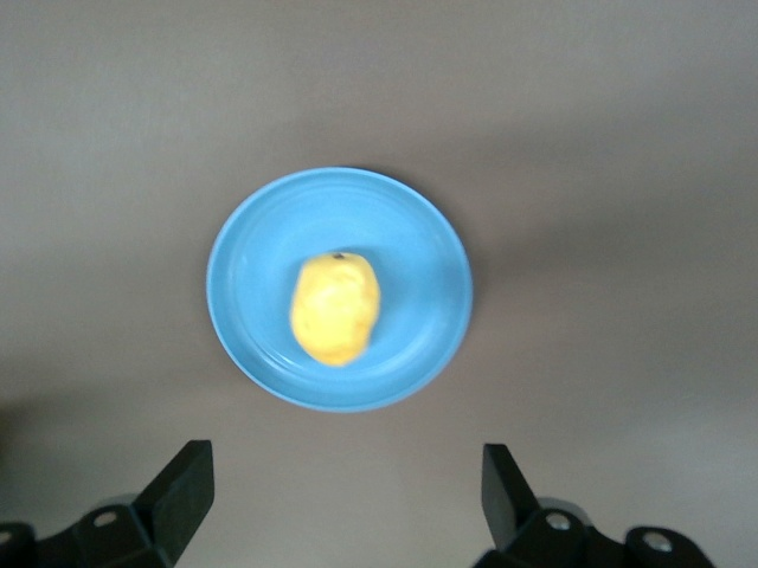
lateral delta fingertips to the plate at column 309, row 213 left by 4.2 cm
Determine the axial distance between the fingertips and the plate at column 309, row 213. approximately 19.6 cm
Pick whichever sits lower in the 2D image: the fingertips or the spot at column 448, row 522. the spot at column 448, row 522
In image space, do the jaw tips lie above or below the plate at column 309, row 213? below
